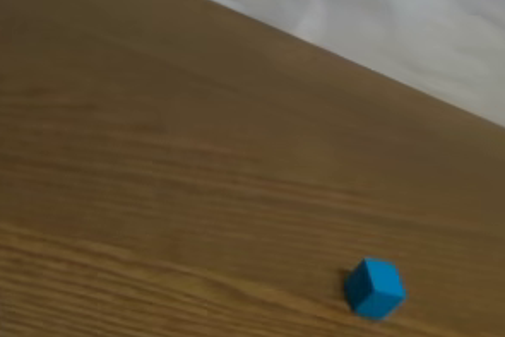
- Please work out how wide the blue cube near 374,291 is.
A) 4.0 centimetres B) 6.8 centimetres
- A)
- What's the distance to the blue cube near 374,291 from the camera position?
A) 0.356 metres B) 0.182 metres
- A)
